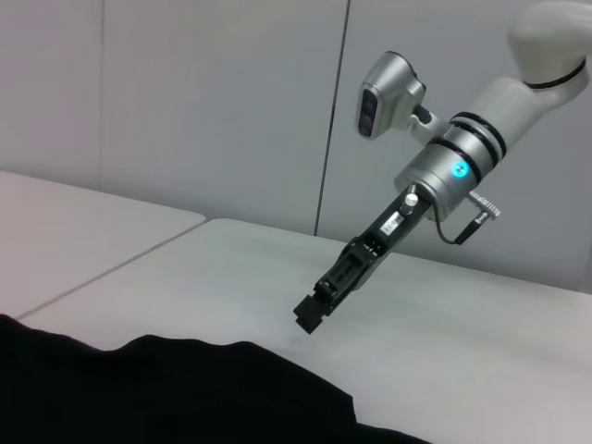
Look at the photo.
**distance from camera to the spot at pixel (50, 42), in millimetres? Just the number.**
912

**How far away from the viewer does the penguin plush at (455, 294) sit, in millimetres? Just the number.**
no penguin plush visible

**camera distance: the grey wall at (204, 110) less than the spot at pixel (146, 327)?**
nope

